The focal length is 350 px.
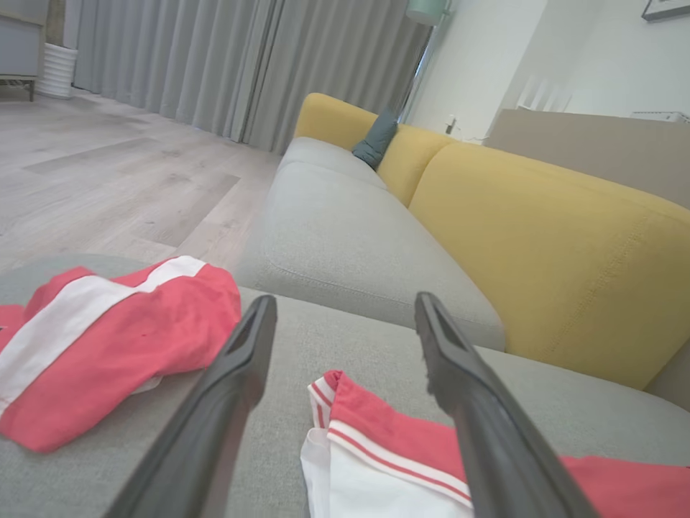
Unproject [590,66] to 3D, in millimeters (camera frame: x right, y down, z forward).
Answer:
(1152, -905, 1645)

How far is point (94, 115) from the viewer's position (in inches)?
99.25

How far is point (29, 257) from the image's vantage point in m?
0.900

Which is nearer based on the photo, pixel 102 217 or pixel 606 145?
pixel 606 145

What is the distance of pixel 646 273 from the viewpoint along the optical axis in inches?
24.29

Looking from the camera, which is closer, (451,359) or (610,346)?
(451,359)

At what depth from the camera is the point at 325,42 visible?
10.959 feet

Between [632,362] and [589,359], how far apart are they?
10.1 centimetres

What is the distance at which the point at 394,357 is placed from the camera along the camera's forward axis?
403 mm

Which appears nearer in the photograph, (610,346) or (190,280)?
(190,280)

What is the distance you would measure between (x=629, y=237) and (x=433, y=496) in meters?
0.633

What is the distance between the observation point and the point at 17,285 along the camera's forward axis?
33.5cm

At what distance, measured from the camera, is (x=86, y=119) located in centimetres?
237.8

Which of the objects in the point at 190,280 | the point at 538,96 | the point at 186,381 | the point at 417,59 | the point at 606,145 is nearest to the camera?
the point at 186,381

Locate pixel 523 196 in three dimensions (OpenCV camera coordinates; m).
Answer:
(0.455, -0.160, 0.901)

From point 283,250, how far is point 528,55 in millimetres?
1731

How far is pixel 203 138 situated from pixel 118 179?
164.8 cm

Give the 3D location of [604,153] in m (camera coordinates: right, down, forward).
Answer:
(0.816, -0.333, 1.102)

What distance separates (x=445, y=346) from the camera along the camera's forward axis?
8.1cm

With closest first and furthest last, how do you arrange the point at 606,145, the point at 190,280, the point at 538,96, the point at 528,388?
the point at 190,280 < the point at 528,388 < the point at 606,145 < the point at 538,96

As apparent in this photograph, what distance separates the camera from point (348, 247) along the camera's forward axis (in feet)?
2.419

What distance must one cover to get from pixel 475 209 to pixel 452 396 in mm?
1109

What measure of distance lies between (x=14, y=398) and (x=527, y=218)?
36.71 inches
